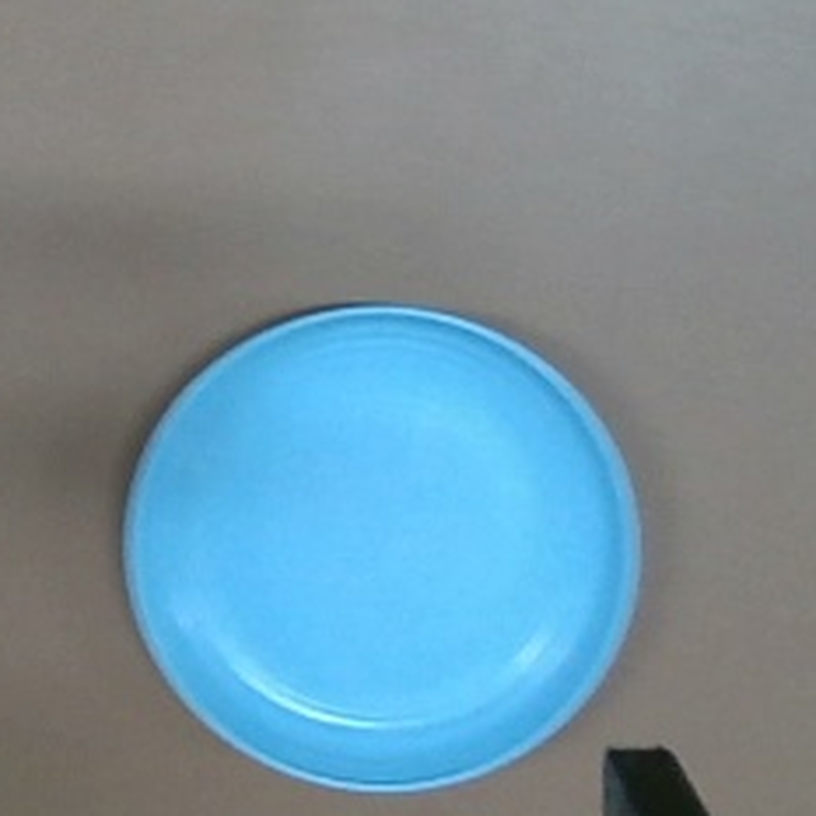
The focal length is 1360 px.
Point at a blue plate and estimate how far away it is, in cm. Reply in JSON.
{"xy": [379, 509], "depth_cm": 54.7}
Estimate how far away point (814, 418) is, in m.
0.536
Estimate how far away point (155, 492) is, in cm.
53.9
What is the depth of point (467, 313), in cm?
54.0
